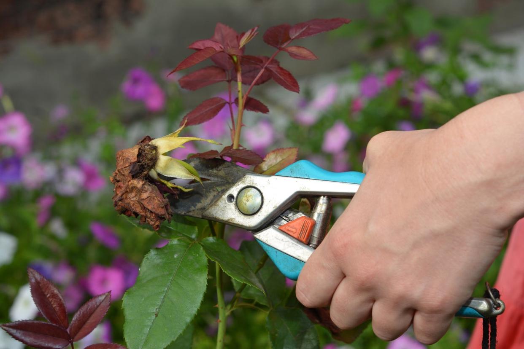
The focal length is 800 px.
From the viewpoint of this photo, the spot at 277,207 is 43.0 centimetres away.
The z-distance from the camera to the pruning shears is 43.5 centimetres.
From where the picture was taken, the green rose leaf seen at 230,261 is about 39.9 centimetres away.
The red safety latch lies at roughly 42.8 centimetres from the camera.
